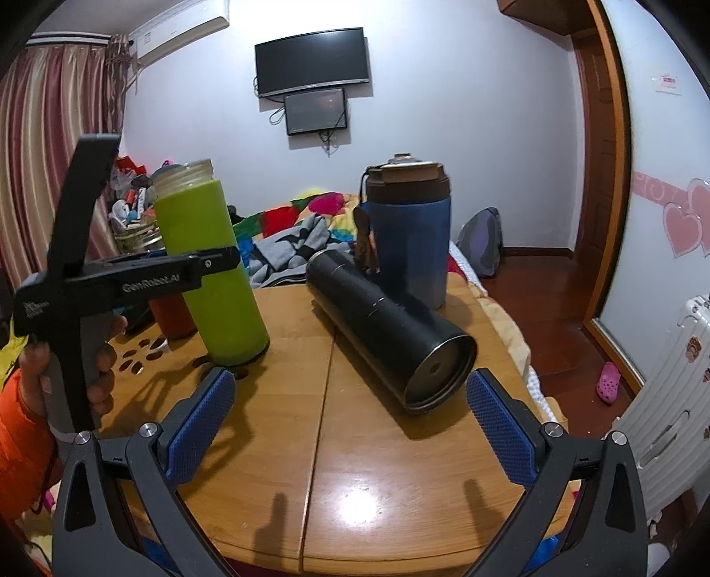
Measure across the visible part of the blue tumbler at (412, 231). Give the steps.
Physical span ≈ 7.4 cm
Opposite edges: (372, 231), (449, 231)
Span in pixels = 449 - 372 = 77 px
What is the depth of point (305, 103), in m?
1.451
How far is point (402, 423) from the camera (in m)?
0.173
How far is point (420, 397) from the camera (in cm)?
16.8
